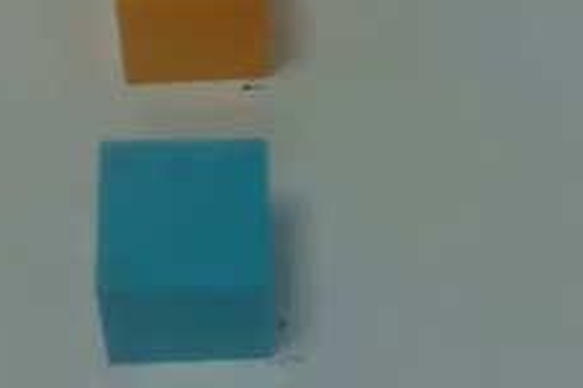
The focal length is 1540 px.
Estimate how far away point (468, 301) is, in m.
0.394
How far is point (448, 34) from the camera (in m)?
0.451
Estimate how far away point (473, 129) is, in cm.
42.9
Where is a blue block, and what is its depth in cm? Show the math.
Pixel: (188, 258)
Opposite edges: (180, 142), (188, 360)
Apparent span = √((188 − 180)² + (360 − 142)²) = 218 px
Real span ≈ 5.4 cm
Distance = focal length × real span / apparent span = 1540 × 5.4 / 218 = 38.1 cm
